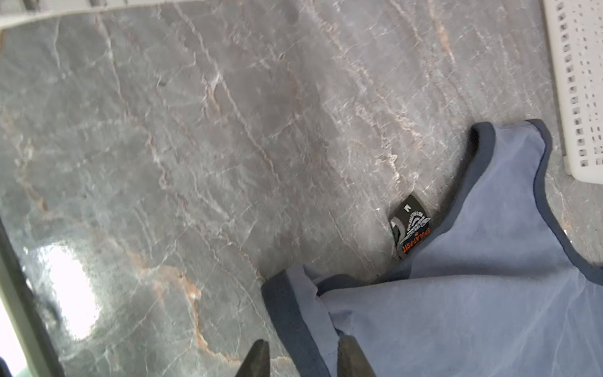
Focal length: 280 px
deeper object, the spot at pixel (165,50) vs the spot at pixel (460,368)	the spot at pixel (460,368)
the black neck label at (412,225) camera depth	21.3 cm
distant one of the spot at pixel (445,199), the spot at pixel (125,67)	the spot at pixel (445,199)
the spot at pixel (217,343)/the spot at pixel (347,212) farther from lens	the spot at pixel (347,212)
the spot at pixel (403,209) distance from lens	21.2 cm
